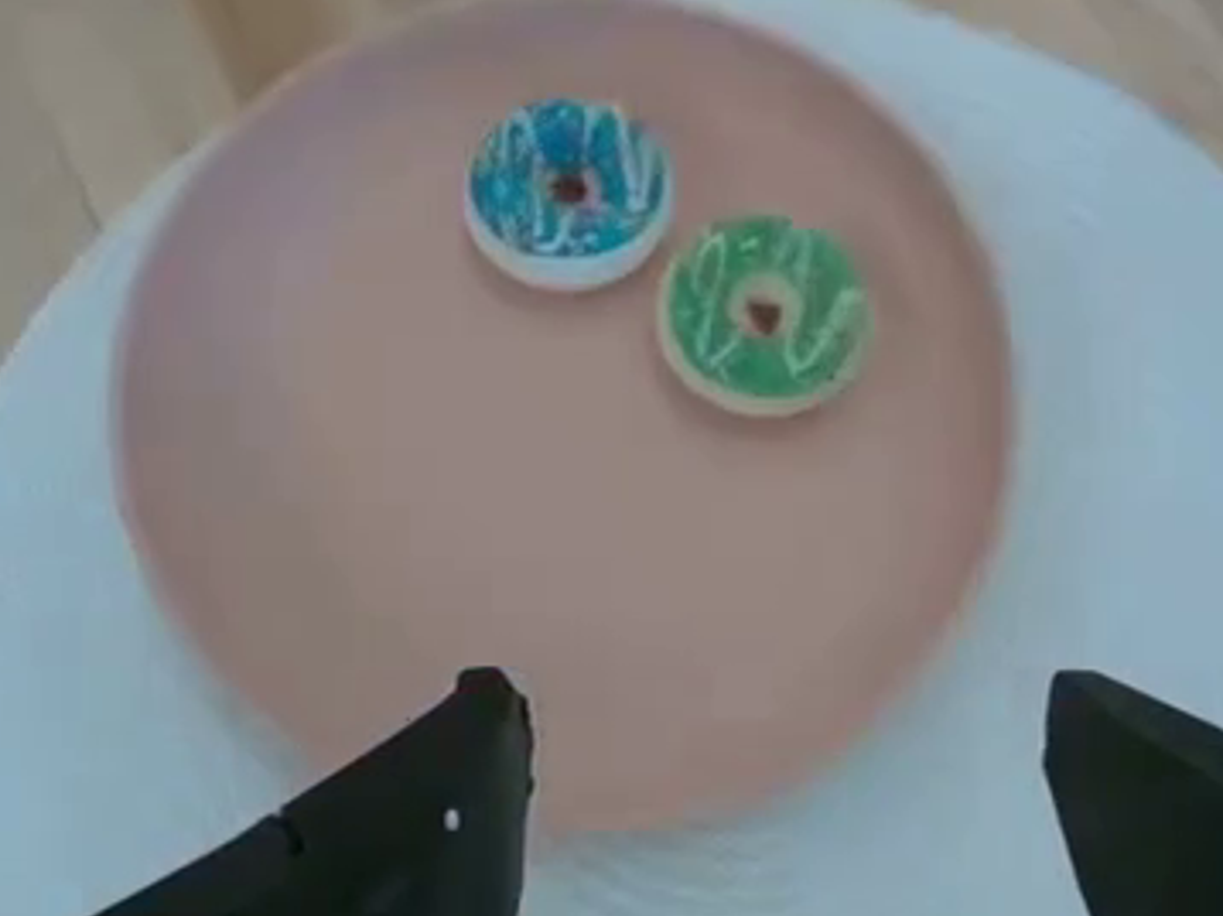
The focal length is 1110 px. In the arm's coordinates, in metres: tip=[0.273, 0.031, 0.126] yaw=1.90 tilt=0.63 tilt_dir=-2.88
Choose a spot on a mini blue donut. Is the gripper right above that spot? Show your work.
Mini blue donut: pixel (572, 189)
Spot straight below the gripper: (698, 774)
Error right in the picture ≈ -0.029 m
Error up in the picture ≈ 0.131 m
Picture right, in the arm's axes = (cos(yaw), sin(yaw)) = (cos(1.90), sin(1.90)) = (-0.323, 0.946)
Picture up, in the arm's axes = (-sin(yaw), cos(yaw)) = (-0.946, -0.323)
Move = error right × picture right + error up × picture up = -0.029 × (-0.323, 0.946) + 0.131 × (-0.946, -0.323) = (-0.115, -0.070) m
Goal = tip + move = (0.273, 0.031) + (-0.115, -0.070) = (0.158, -0.039) m
Length of the move = √((-0.115)² + (-0.070)²) = 0.135 m
Lined up (within 0.02 m)? 0.135 ≥ 0.02, so no
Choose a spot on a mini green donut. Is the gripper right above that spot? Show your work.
Mini green donut: pixel (763, 309)
Spot straight below the gripper: (698, 774)
Error right in the picture ≈ 0.015 m
Error up in the picture ≈ 0.103 m
Picture right, in the arm's axes = (cos(yaw), sin(yaw)) = (cos(1.90), sin(1.90)) = (-0.323, 0.946)
Picture up, in the arm's axes = (-sin(yaw), cos(yaw)) = (-0.946, -0.323)
Move = error right × picture right + error up × picture up = 0.015 × (-0.323, 0.946) + 0.103 × (-0.946, -0.323) = (-0.102, -0.019) m
Goal = tip + move = (0.273, 0.031) + (-0.102, -0.019) = (0.171, 0.012) m
Length of the move = √((-0.102)² + (-0.019)²) = 0.104 m
Lined up (within 0.02 m)? 0.104 ≥ 0.02, so no
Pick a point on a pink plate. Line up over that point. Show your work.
Pink plate: pixel (411, 487)
Spot straight below the gripper: (698, 774)
Error right in the picture ≈ -0.064 m
Error up in the picture ≈ 0.064 m
Picture right, in the arm's axes = (cos(yaw), sin(yaw)) = (cos(1.90), sin(1.90)) = (-0.323, 0.946)
Picture up, in the arm's axes = (-sin(yaw), cos(yaw)) = (-0.946, -0.323)
Move = error right × picture right + error up × picture up = -0.064 × (-0.323, 0.946) + 0.064 × (-0.946, -0.323) = (-0.040, -0.081) m
Goal = tip + move = (0.273, 0.031) + (-0.040, -0.081) = (0.233, -0.050) m
Length of the move = √((-0.040)² + (-0.081)²) = 0.090 m
Lined up before the move (within 0.02 m)? 0.090 ≥ 0.02, so no
